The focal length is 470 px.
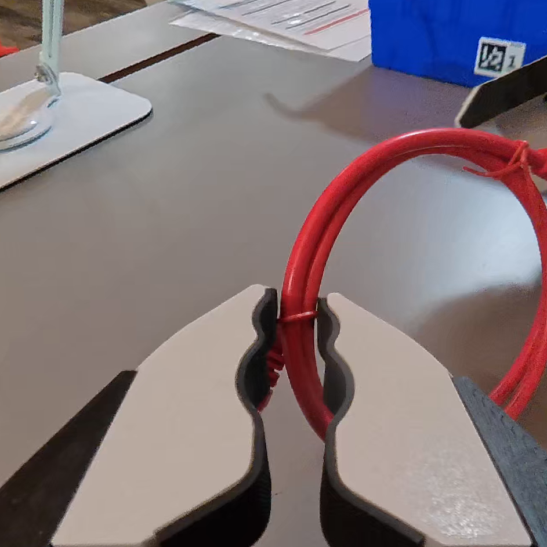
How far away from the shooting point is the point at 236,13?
26.17 inches

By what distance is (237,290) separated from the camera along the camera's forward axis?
0.282 meters

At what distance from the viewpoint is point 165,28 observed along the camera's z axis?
2.129 feet

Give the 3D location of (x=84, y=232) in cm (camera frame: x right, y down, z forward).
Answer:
(-12.9, -2.4, 33.9)

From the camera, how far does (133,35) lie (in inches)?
25.02

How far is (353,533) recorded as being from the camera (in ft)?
0.219

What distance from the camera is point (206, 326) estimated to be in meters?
0.109

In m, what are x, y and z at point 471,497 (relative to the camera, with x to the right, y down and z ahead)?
(0.030, 0.034, 0.064)

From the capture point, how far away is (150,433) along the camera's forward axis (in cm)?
8.0

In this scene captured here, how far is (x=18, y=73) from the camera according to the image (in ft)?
1.864

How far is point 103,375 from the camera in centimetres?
24.4

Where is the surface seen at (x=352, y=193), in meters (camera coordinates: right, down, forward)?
(0.025, -0.023, 0.145)
